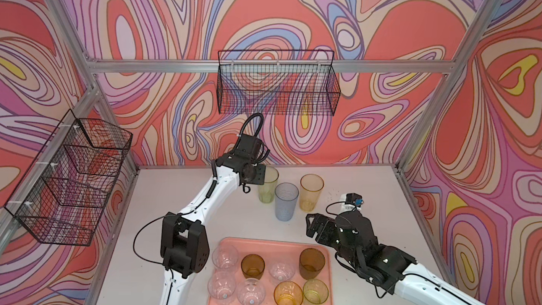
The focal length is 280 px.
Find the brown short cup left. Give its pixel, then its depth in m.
(253, 264), 0.872 m
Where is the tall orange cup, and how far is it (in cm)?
(311, 185), 98.9 cm
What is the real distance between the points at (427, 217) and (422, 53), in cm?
59.9
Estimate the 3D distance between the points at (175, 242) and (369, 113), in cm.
87.0
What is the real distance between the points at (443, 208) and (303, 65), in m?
0.701
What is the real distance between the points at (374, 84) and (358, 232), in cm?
67.7
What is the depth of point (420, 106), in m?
1.056
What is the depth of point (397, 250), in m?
0.568
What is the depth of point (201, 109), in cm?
106.4
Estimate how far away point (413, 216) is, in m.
1.070
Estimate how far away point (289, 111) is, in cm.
107.5
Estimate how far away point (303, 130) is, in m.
1.140
